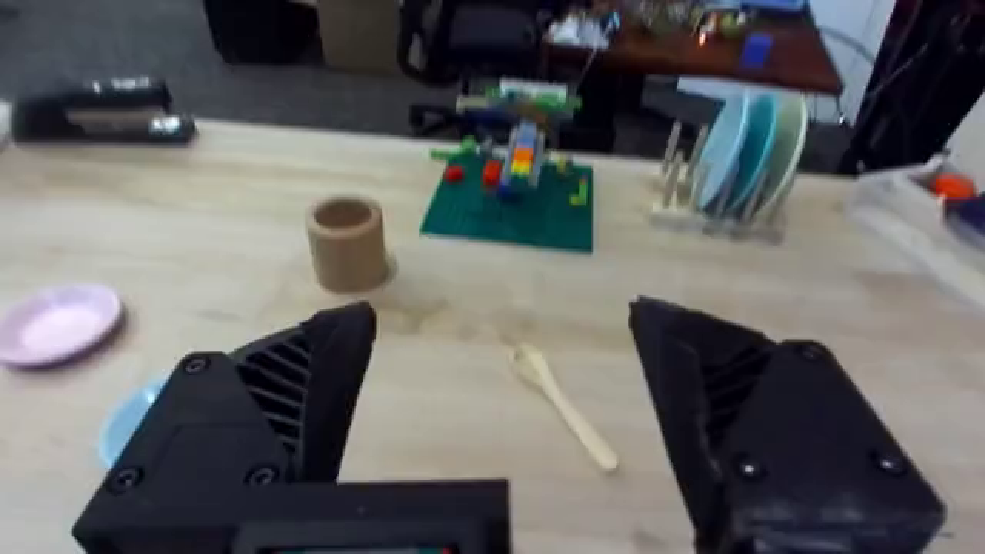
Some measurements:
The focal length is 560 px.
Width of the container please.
Approximately 5.6 centimetres.

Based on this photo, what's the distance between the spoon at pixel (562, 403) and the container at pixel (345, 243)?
Approximately 19.8 centimetres.

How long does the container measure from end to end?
Approximately 8.0 centimetres.

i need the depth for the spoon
Approximately 37.6 centimetres.

